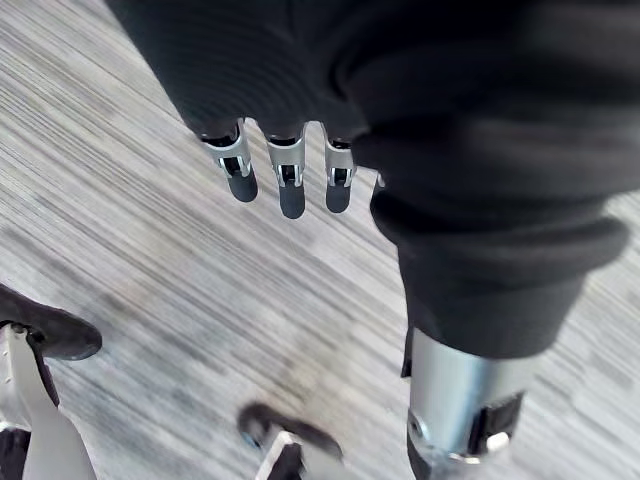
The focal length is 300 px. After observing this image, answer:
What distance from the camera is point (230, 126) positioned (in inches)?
4.43

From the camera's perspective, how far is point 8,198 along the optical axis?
0.515 metres

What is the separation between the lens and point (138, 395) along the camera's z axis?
19.90 inches

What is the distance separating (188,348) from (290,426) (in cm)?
22.4

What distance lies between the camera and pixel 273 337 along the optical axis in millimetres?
550

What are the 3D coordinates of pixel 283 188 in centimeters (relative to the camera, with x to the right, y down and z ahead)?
(-3.1, -4.1, 20.2)

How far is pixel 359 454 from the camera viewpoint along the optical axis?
53.8cm

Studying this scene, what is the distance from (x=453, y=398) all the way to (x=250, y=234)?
52.6cm

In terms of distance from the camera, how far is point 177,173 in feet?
1.874

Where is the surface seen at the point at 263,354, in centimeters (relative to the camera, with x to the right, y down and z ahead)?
(-11.8, 18.6, 54.3)

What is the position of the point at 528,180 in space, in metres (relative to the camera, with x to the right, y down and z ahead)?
(0.034, -0.012, 0.052)

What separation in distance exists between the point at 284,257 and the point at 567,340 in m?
0.608

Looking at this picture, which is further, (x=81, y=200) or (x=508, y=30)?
(x=81, y=200)

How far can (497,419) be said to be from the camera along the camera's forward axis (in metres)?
0.088

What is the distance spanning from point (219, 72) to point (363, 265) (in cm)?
53.5

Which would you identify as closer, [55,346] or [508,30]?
[508,30]

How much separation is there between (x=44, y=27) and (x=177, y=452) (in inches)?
32.51

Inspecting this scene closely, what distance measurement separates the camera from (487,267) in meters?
0.062

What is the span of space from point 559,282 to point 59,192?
27.91 inches

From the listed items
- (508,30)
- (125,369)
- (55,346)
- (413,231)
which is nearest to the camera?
(508,30)

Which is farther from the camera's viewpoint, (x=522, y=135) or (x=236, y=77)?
(x=236, y=77)

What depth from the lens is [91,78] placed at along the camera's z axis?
57.2cm

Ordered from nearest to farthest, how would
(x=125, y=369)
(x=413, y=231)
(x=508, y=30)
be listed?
(x=508, y=30) → (x=413, y=231) → (x=125, y=369)
